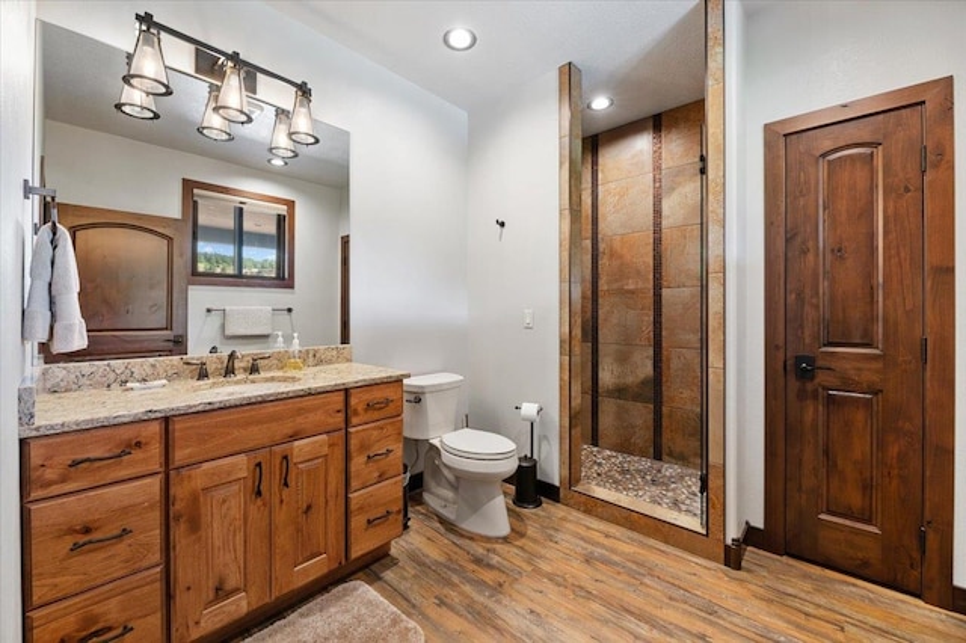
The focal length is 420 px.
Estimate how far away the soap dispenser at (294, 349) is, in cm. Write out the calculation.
Endpoints: (296, 332), (293, 371)
Real size ~ 20.9 cm
Apparent size = sqrt((296 - 293)**2 + (371 - 332)**2) = 39 px
Distance = focal length * real size / apparent size = 420 * 20.9 / 39 = 225.1 cm
